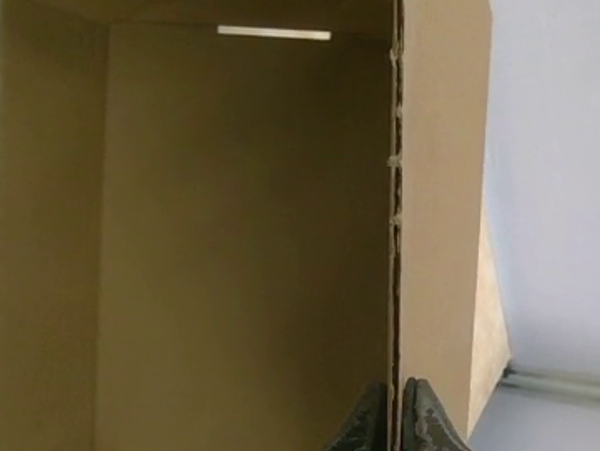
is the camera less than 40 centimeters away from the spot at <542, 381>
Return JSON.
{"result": false}
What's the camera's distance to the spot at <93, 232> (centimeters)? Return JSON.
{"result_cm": 41.9}
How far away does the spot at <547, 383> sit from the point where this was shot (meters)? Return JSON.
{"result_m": 0.959}
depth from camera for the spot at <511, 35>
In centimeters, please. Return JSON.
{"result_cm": 74.6}
